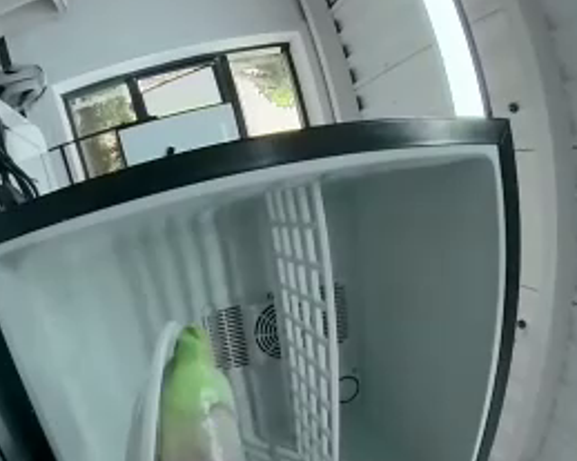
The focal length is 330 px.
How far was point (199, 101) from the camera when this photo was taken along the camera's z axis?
345.7 cm

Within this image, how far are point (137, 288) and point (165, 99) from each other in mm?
3387

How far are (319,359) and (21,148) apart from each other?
52.8 cm

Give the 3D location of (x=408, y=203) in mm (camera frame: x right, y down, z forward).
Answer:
(134, -33, 417)

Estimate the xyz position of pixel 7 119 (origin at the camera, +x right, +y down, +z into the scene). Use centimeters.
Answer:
(-40.1, -21.2, 42.2)

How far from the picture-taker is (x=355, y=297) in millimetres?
516

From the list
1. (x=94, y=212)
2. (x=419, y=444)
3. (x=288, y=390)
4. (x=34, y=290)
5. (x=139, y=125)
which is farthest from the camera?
(x=139, y=125)

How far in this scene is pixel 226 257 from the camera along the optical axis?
447 millimetres

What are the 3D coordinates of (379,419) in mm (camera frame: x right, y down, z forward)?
(156, 267, 485)

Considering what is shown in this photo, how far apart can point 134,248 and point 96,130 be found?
10.849 ft

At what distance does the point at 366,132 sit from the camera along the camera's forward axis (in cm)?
27.2

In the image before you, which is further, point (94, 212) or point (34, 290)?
point (34, 290)

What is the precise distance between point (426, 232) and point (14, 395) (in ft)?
1.433

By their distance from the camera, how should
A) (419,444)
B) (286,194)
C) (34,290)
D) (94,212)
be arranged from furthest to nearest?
(419,444) > (286,194) > (34,290) > (94,212)

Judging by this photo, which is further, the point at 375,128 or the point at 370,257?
the point at 370,257

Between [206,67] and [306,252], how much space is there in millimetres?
3628

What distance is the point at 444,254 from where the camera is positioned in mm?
386

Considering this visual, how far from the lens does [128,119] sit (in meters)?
3.207

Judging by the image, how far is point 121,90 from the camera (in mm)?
3165

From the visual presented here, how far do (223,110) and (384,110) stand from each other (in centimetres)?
138.0

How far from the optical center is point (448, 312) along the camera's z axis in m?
0.386

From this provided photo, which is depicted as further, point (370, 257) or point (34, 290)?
point (370, 257)

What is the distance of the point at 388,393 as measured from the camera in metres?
0.474
